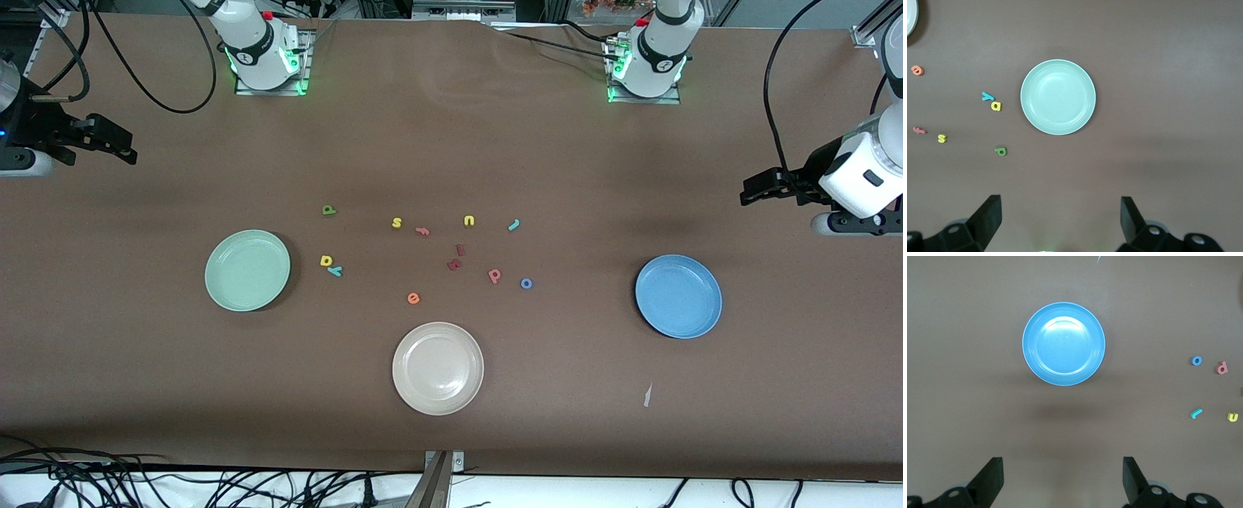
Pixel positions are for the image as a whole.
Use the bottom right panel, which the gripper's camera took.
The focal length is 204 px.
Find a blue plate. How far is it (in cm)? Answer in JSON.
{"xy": [1064, 344], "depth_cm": 50.2}
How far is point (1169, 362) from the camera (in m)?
0.53
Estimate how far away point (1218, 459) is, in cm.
60.5
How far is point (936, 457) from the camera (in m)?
0.56
